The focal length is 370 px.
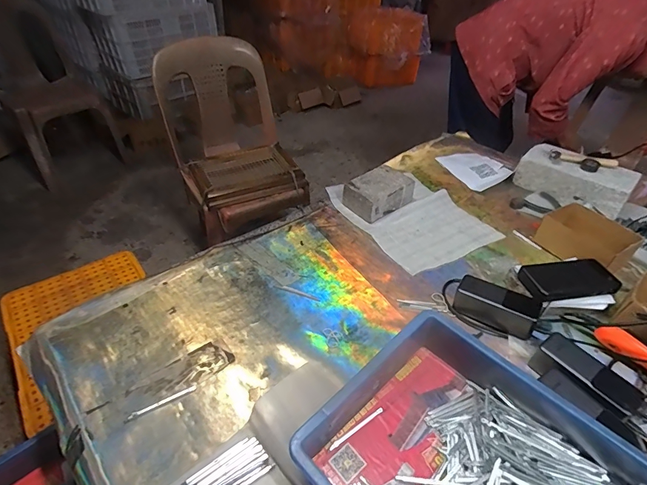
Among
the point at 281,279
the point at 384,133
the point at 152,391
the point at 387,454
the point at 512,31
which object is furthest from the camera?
the point at 384,133

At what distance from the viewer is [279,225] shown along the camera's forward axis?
0.817 metres

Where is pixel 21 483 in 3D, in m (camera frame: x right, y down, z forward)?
(-0.533, 0.425, 0.659)

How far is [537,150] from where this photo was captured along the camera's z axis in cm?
97.2

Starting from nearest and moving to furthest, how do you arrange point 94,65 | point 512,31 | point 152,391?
1. point 152,391
2. point 512,31
3. point 94,65

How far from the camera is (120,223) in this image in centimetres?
150.1

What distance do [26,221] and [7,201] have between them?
5.18 inches

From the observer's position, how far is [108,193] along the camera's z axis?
1.590m

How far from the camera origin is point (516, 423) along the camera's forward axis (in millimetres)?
492

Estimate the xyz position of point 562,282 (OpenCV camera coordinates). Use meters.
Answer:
(0.405, 0.068, 0.635)

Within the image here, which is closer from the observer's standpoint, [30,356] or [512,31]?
[30,356]

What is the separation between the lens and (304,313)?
2.112 feet

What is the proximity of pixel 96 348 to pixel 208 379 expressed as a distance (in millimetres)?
184

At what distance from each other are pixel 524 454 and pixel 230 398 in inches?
15.23

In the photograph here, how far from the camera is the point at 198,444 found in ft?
1.591

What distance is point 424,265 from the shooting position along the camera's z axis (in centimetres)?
75.0

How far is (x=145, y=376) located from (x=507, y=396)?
1.696 feet

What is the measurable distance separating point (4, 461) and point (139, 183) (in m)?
1.191

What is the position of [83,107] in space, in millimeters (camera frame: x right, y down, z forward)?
(-987, -558, 1539)

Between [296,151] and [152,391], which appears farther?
[296,151]

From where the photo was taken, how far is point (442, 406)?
52.7 cm

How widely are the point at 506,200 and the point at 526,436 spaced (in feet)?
1.990

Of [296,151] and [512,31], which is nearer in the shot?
[512,31]
